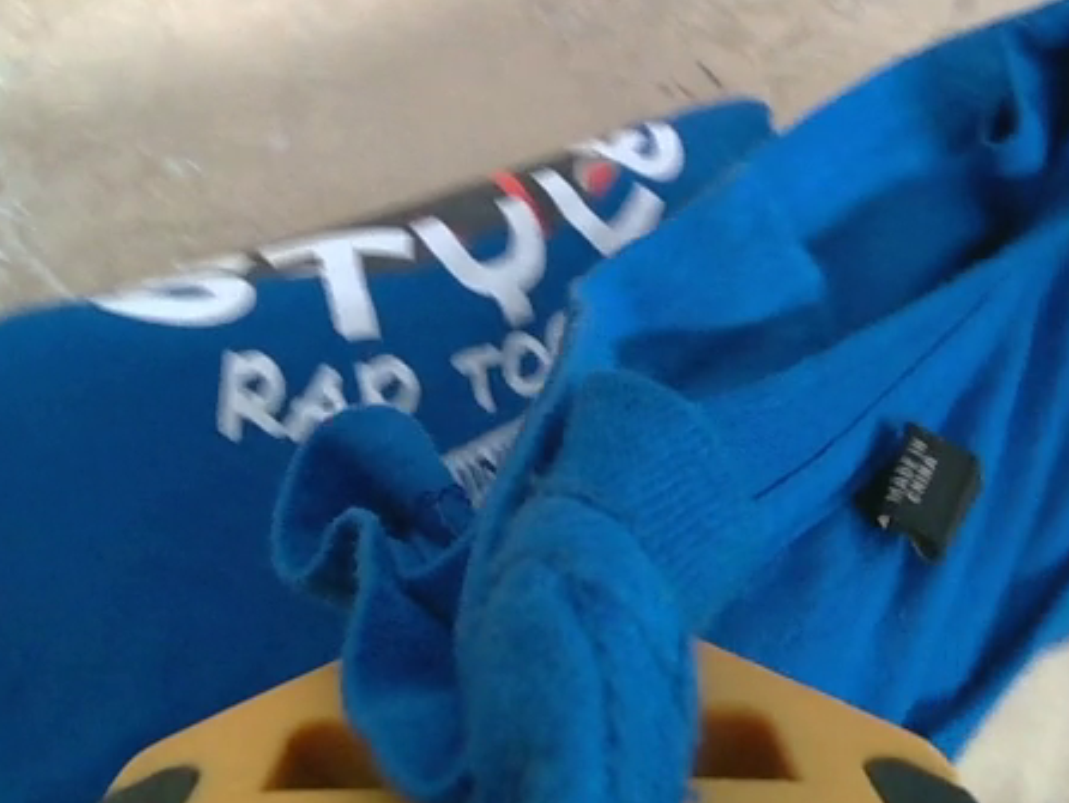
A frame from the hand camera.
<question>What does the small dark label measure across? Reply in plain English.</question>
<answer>Best guess: 17 mm.</answer>
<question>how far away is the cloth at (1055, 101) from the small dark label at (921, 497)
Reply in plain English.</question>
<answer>It comes to 80 mm.</answer>
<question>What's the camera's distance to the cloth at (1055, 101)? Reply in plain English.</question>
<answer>Around 174 mm.</answer>
